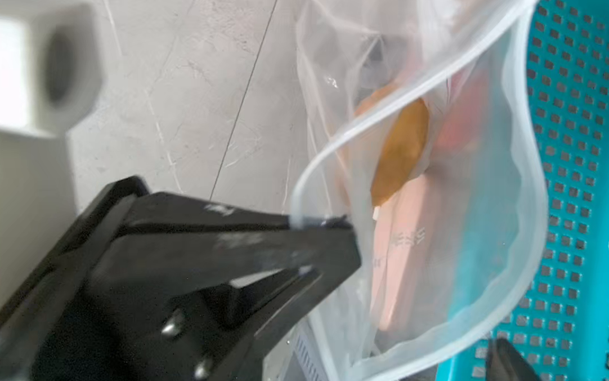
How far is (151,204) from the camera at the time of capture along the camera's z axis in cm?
15.6

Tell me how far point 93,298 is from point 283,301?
5.7 cm

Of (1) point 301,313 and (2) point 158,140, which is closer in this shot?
(1) point 301,313

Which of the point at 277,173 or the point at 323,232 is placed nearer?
the point at 323,232

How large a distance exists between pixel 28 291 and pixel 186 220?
45 millimetres

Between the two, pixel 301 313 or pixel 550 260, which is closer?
pixel 301 313

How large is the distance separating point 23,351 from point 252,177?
0.47 meters

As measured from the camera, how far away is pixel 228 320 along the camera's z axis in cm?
15.6

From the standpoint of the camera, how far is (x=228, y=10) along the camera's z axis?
49.5 centimetres

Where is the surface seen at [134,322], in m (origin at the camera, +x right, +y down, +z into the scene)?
(-0.051, 0.037, 0.137)

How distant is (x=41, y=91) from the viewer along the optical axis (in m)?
0.11

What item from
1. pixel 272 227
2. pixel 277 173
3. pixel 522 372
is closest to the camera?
pixel 522 372

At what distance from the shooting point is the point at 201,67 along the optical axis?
512 mm

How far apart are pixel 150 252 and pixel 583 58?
28.4 centimetres

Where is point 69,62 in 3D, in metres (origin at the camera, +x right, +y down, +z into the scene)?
(-0.064, -0.034, 0.116)

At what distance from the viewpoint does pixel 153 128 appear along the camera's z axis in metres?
0.52

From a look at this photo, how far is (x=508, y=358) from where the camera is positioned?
81 millimetres

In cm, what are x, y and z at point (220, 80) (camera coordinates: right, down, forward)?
(-10.9, -13.9, 52.4)

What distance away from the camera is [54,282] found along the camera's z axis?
0.446 feet

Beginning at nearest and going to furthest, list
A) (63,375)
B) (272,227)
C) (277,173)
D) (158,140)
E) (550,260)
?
(63,375) < (272,227) < (550,260) < (158,140) < (277,173)

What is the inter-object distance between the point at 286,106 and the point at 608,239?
430 mm

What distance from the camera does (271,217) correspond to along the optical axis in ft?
0.48
